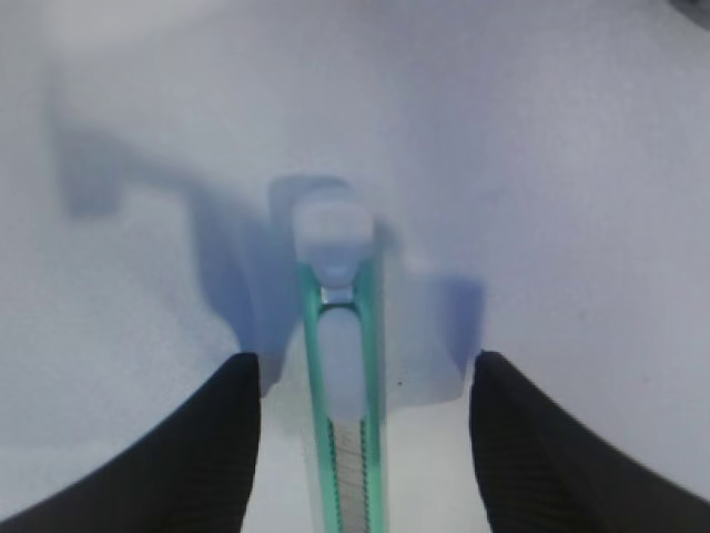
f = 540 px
The camera sees the point at [276, 130] at a depth of 10.2 cm.
The direct distance between the green-framed knife located at [342, 332] and the point at [629, 63] works out to 7.4 cm.
From the viewpoint of this photo, the green-framed knife located at [342, 332] is 11.2 cm away.
The scene depth at the point at [63, 501] is 6.7 cm.
The distance from the point at [338, 339] to the point at [95, 333] is 5.2 cm.
The range from the camera to the point at [677, 123] is 10.6 cm.
